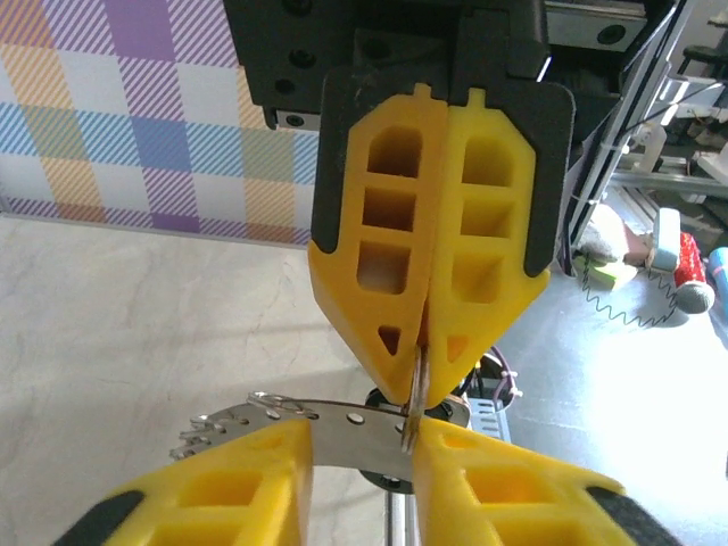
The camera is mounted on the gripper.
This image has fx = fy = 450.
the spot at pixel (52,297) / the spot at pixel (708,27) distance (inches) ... 167.8
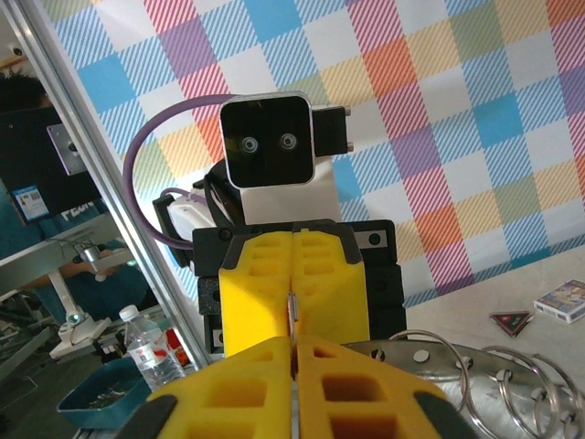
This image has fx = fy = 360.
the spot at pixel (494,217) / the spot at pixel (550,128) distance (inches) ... 8.1
